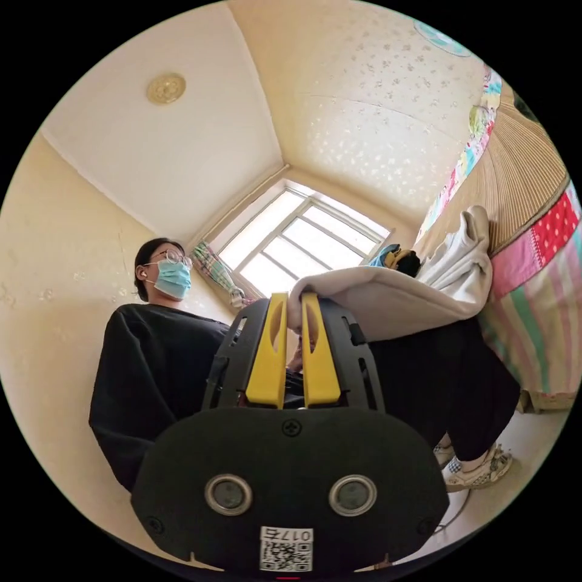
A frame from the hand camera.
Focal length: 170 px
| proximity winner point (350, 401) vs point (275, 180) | point (350, 401) |
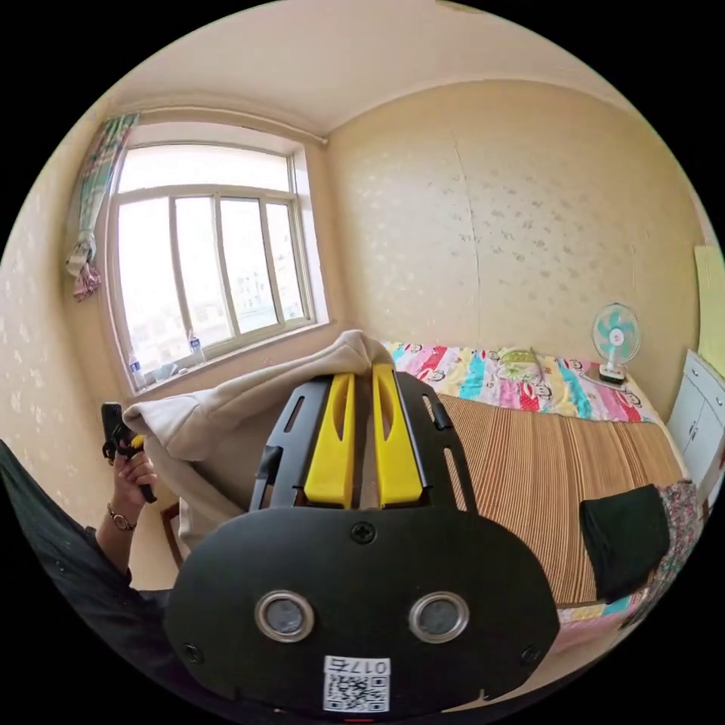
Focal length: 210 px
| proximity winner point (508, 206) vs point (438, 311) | point (508, 206) |
